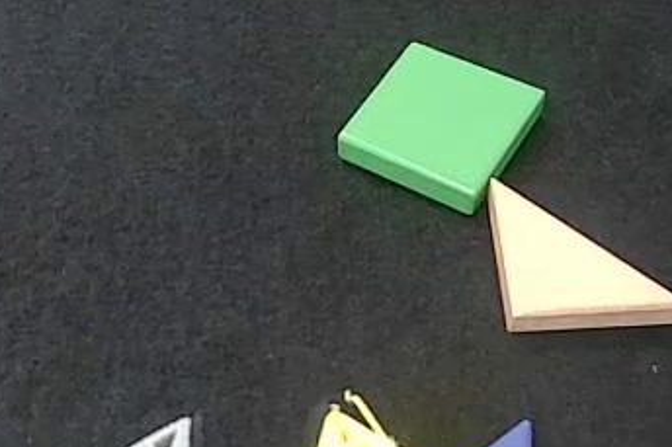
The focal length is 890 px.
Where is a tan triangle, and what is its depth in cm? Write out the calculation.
Pixel: (575, 276)
Edge pixels: (537, 330), (593, 243)
Size in the image = sqrt((593 - 537)**2 + (330 - 243)**2) = 103 px
Actual size ~ 2.2 cm
Distance from the camera = focal length * actual size / size in the image = 890 * 2.2 / 103 = 19.0 cm
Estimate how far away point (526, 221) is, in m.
0.19
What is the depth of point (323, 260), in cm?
19.6
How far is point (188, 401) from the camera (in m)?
0.18
